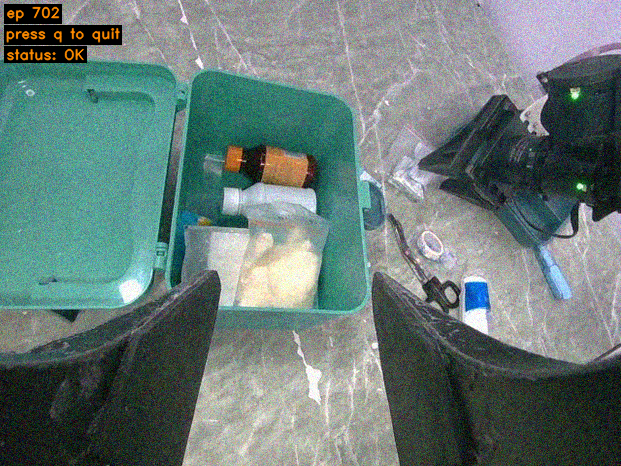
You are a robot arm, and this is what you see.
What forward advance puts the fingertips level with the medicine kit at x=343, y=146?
Approximately 23.4 cm.
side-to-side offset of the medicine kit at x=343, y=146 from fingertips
3.0 cm right.
